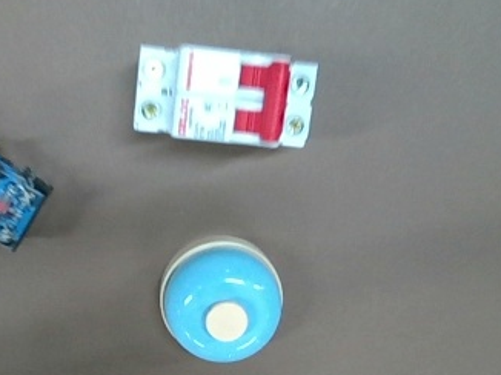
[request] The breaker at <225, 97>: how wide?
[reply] about 3.6 cm
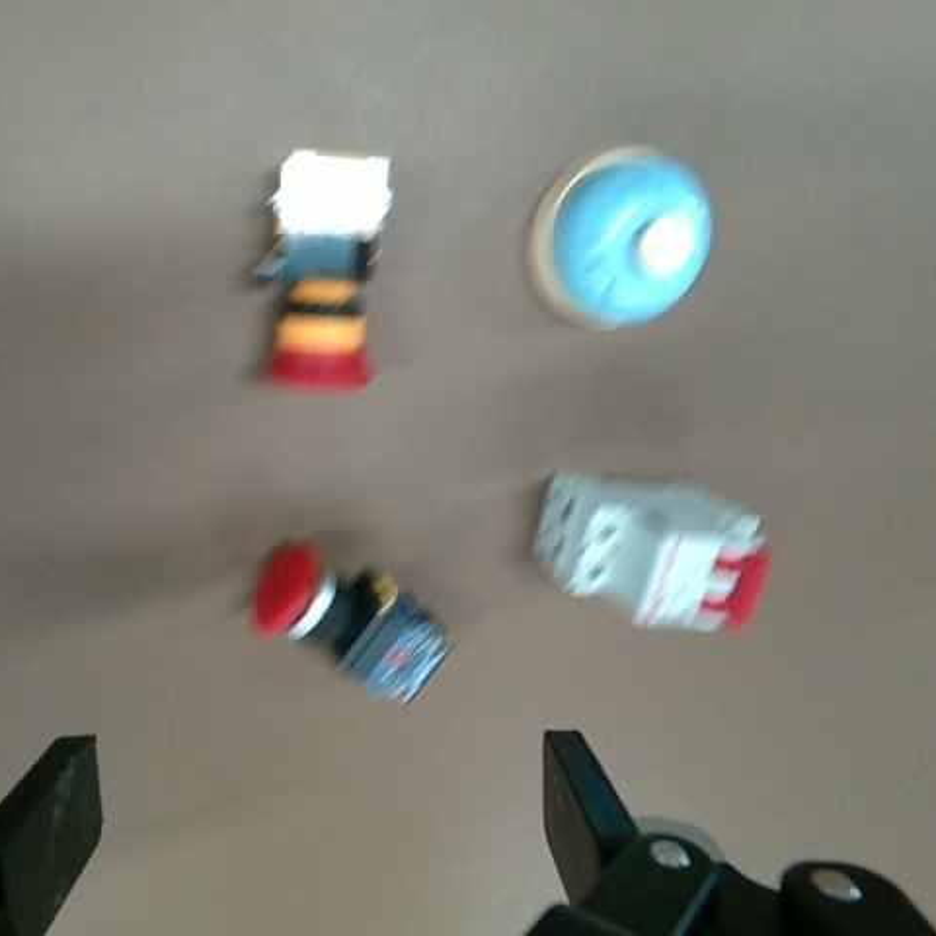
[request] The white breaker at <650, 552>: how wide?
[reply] about 9.3 cm
